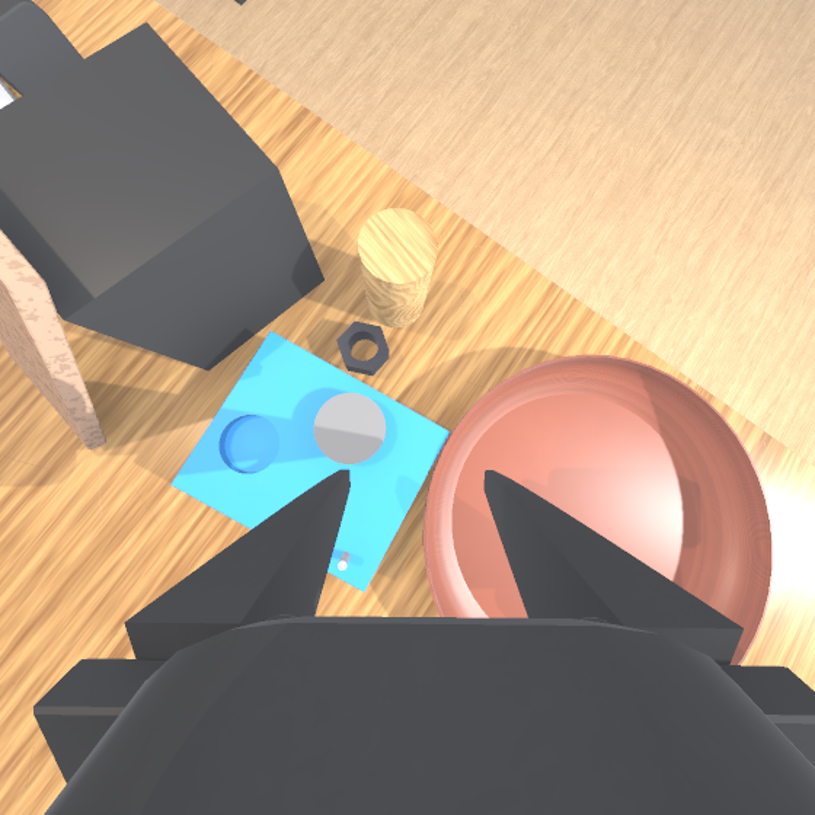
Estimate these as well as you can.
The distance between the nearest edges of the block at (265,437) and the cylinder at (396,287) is 4 cm.
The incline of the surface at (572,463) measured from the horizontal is 0 deg.
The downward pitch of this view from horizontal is 83 deg.
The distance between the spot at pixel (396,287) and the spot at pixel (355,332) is 4 cm.
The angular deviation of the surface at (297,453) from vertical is 90 deg.
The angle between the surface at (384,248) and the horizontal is 0 deg.
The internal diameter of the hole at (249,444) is 3 cm.
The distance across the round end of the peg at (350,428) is 3 cm.
